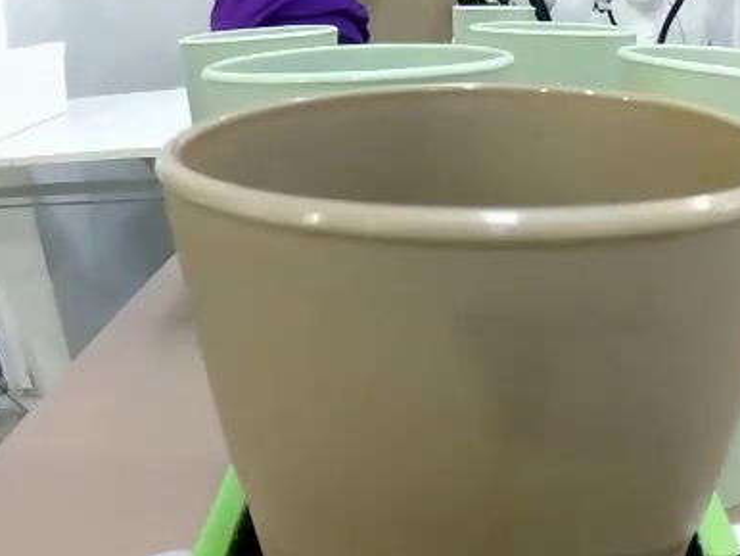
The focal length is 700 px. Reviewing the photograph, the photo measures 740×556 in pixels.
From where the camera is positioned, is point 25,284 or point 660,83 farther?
point 25,284

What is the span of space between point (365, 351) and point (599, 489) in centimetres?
3.0

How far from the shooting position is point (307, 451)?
7.0 centimetres

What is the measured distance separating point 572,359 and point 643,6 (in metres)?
1.86

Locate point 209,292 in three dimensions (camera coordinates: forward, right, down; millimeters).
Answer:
(70, -16, 1)

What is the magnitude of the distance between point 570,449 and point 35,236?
199.0cm

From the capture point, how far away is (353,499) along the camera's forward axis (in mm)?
71

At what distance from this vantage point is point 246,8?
4.997 feet

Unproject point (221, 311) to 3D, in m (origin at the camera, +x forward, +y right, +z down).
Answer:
(0.069, -0.015, 0.003)

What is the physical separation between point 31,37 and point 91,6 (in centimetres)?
33.5

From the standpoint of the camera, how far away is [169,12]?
96.29 inches

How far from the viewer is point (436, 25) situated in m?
2.02

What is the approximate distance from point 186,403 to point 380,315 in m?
0.28

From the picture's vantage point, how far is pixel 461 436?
6.4cm

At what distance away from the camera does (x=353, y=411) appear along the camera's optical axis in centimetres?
6.5

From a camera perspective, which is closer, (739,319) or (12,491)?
(739,319)

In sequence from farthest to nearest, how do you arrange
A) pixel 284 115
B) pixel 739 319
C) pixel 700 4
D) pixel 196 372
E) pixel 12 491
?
pixel 700 4, pixel 196 372, pixel 12 491, pixel 284 115, pixel 739 319

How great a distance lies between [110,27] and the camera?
2.04m

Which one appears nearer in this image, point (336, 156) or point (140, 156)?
point (336, 156)

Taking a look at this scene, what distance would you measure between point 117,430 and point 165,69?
238.9 cm

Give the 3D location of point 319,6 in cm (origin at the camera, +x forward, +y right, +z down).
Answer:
(154.3, -12.2, -63.4)

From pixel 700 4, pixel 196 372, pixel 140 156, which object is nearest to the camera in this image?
pixel 196 372

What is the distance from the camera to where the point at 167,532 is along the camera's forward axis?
0.792 feet
